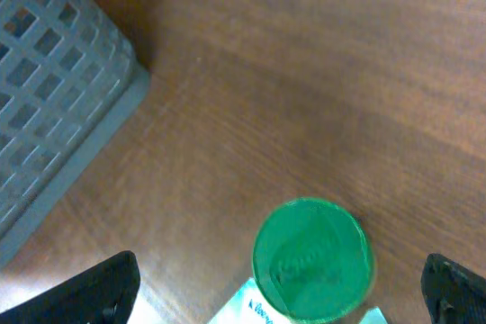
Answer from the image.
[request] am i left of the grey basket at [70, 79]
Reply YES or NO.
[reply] NO.
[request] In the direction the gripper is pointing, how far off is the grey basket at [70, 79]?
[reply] About 229 millimetres.
